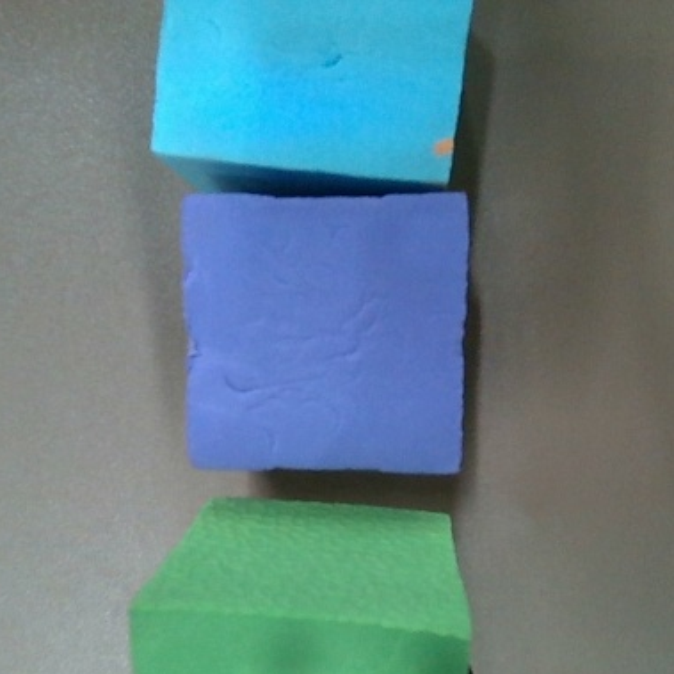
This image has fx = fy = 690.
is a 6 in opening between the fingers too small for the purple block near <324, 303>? No.
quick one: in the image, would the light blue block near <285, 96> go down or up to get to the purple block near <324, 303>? Down.
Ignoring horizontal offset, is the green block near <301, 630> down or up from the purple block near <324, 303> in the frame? Down.
